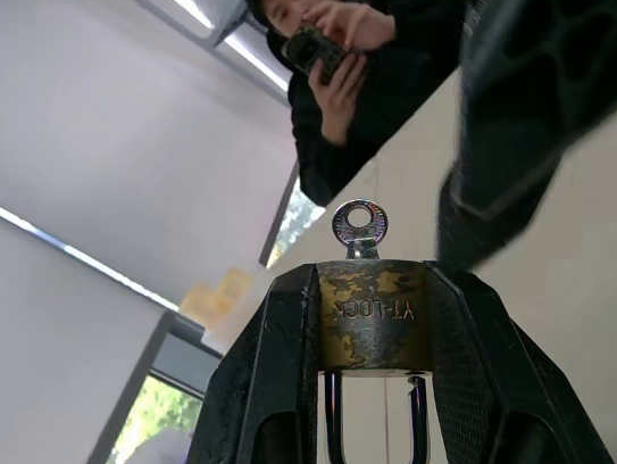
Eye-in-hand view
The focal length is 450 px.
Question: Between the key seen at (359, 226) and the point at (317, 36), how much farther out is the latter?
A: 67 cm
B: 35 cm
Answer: A

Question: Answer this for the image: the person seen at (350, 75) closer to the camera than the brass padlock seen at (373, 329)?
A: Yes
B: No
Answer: B

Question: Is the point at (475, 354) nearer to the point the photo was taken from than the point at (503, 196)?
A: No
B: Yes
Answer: B

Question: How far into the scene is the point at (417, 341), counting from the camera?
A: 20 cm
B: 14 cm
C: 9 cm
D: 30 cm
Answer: C

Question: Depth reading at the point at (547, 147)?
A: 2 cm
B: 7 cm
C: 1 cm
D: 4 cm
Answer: B

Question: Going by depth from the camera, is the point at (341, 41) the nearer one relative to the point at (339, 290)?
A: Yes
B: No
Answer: B

